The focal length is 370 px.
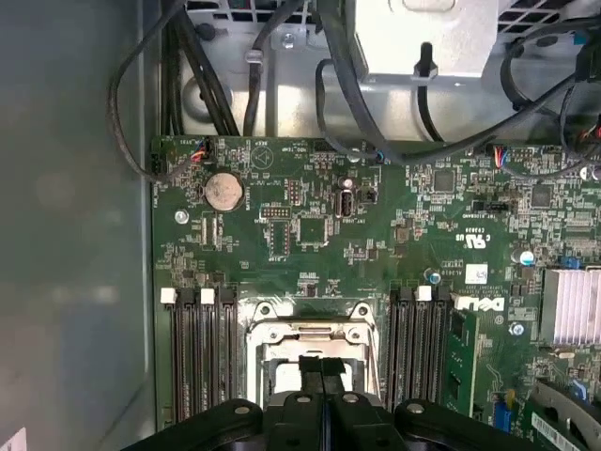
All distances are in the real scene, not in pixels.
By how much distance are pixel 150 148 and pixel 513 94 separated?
0.650 feet

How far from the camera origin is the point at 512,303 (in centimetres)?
22.0

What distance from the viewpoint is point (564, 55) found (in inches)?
8.79

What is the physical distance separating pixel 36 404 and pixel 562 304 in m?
0.251

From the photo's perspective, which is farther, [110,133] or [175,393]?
[175,393]

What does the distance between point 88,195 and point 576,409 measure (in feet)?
0.772

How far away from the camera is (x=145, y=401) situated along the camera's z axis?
0.204 m

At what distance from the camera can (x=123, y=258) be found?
177 millimetres

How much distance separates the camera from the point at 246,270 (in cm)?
21.1

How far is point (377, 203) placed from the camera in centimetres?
21.2

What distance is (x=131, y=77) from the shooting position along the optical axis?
0.590 feet

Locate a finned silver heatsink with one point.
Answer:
[573,304]

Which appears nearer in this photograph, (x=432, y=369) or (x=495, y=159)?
(x=495, y=159)

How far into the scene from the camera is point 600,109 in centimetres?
22.1

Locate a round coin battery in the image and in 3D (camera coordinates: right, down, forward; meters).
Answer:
(223, 191), at (-0.041, -0.021, 0.200)

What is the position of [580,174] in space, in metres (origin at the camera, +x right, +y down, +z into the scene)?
(0.164, -0.033, 0.215)

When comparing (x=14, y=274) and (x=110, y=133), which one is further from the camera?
(x=110, y=133)

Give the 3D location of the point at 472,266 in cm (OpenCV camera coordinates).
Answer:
(10.1, 2.1, 21.7)

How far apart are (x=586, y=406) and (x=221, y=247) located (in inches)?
7.75
